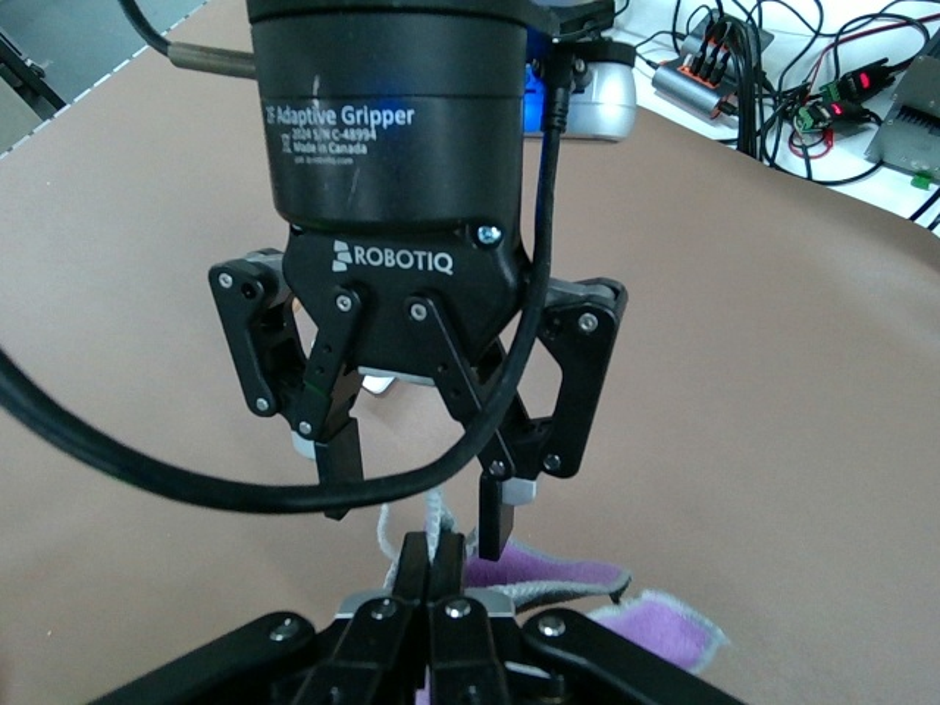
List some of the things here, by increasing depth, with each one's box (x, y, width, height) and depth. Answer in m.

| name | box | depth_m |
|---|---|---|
| black electrical connector | [793, 100, 78, 34] | 0.662 |
| black electrical connector | [820, 57, 74, 46] | 0.676 |

